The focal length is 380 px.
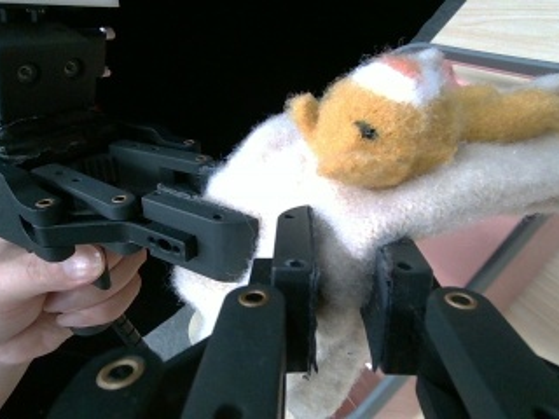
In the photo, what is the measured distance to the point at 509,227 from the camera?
0.27 meters

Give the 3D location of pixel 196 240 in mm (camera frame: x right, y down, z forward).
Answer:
(-27, 10, 127)

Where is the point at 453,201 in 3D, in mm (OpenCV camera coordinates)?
(43, -2, 91)

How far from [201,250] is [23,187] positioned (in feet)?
0.21

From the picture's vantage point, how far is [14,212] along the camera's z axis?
0.13 meters

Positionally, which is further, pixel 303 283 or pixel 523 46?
pixel 523 46

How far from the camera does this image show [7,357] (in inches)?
7.64

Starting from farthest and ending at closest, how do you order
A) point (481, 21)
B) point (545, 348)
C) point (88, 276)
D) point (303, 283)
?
1. point (481, 21)
2. point (545, 348)
3. point (88, 276)
4. point (303, 283)

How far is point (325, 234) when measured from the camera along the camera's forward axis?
0.306 feet

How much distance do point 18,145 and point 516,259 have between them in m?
0.25

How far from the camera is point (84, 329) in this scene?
0.20m

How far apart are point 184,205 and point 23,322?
0.12 meters

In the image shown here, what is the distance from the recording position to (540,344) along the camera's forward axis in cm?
23.5

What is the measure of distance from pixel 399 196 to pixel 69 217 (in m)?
0.10

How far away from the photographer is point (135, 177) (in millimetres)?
179

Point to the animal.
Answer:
(381, 123)

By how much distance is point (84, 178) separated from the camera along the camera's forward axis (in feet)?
0.46

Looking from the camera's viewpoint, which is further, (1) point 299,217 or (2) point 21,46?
(2) point 21,46
